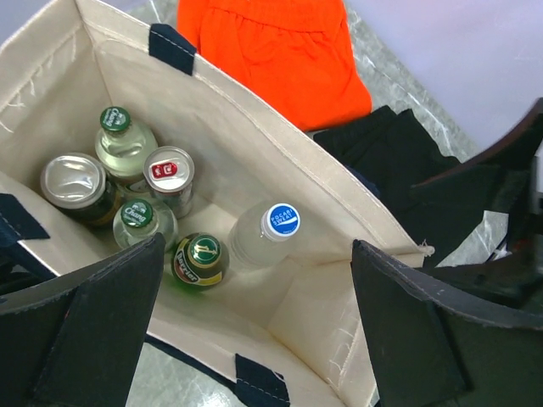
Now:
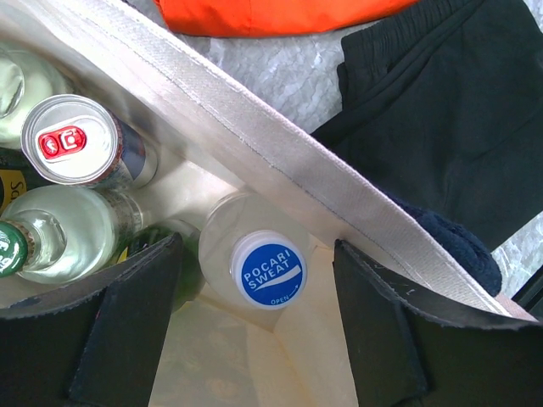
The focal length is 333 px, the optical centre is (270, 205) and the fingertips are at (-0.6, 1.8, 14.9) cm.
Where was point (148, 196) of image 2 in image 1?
[182, 226]
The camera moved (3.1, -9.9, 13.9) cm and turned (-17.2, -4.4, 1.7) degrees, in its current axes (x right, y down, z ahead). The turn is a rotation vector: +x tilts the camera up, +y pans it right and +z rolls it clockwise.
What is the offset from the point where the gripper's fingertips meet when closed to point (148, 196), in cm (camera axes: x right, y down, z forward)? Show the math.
In image 1: (182, 226)
Lens distortion: small
Corrected for the turn = (182, 226) rotated by (17.2, 4.4, -1.7) degrees = (206, 127)
Disparity in y = 127 - 196 = -69 px
Pixels from centre = 127 - 205 = -78 px
Depth = (focal length * move down - pixels from centre * move ahead) / disparity = (333 * (-9.9) - (-78) * 13.9) / (-69) = (-3296.7 - (-1084.2)) / (-69) = -2212.5 / (-69) = 32.1 cm
Right of the camera = (x - centre x) * depth / focal length = (148 - 270) * 32.1 / 333 = -11.8 cm
Down from the camera = (y - centre y) * depth / focal length = (196 - 205) * 32.1 / 333 = -0.9 cm
Offset = (right, down, depth) - fingertips = (-11.8, -0.9, 32.1) - (-0.6, 1.8, 14.9) = (-11.2, -2.7, 17.2) cm
Between the fingers? no
